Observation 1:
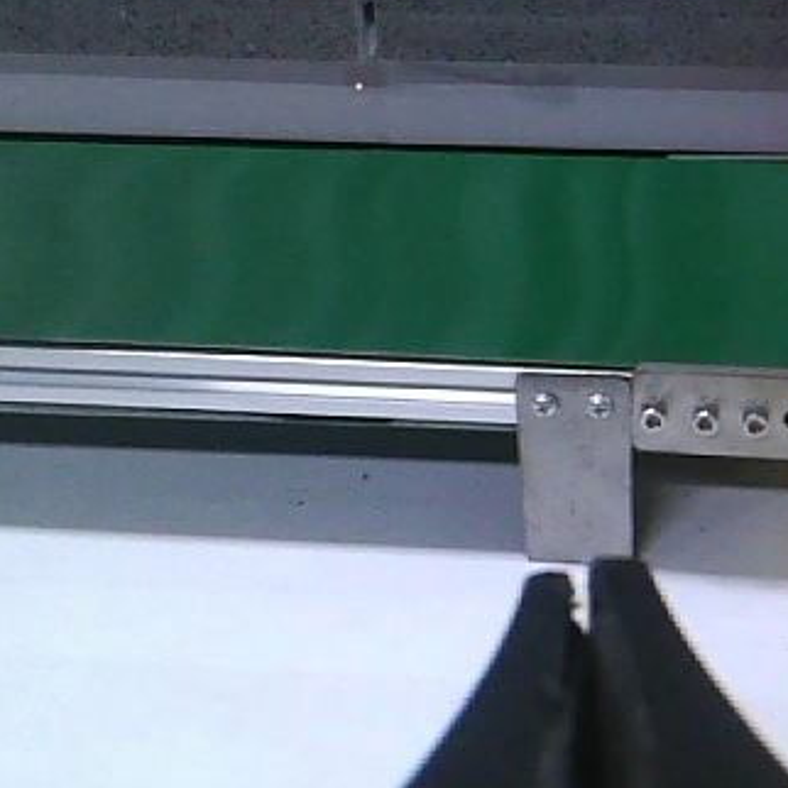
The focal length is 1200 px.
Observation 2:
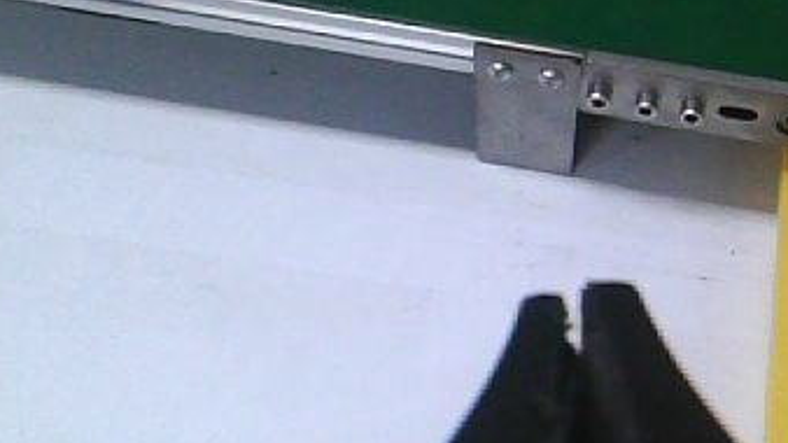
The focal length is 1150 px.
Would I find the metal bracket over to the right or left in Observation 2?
right
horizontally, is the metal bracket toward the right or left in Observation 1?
right
